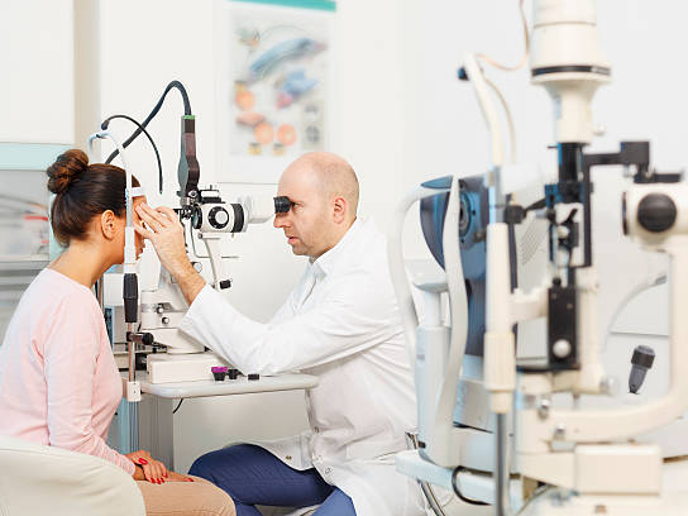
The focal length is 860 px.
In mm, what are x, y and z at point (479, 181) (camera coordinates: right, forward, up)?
(200, 1253, 112)

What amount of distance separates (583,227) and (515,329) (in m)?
0.23

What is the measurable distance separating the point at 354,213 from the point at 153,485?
969 millimetres

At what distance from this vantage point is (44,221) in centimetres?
294

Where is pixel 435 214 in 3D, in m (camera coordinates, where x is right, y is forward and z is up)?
(0.15, 1.38, 0.07)

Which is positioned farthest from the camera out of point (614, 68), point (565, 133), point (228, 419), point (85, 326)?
point (228, 419)

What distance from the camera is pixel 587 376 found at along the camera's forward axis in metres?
1.14

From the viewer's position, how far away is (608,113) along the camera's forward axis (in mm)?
2559

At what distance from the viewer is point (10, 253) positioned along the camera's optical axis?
290 centimetres

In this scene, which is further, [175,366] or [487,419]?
[175,366]

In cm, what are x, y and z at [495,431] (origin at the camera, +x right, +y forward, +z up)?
(20, 114, -23)

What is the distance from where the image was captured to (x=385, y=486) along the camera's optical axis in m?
2.04

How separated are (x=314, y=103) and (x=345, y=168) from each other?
49.2 inches

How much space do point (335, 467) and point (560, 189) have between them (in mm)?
1286

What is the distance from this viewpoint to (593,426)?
1110mm

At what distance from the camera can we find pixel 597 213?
1204 mm

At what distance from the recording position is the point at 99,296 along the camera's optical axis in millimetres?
2436

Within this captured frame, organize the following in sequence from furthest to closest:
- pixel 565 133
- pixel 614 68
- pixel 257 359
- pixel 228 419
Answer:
pixel 228 419 > pixel 614 68 > pixel 257 359 > pixel 565 133

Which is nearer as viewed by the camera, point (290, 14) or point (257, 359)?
point (257, 359)

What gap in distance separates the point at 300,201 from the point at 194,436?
1365mm

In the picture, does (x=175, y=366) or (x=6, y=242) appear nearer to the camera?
(x=175, y=366)

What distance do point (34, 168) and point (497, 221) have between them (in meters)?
2.18

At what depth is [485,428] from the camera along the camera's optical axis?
4.39ft
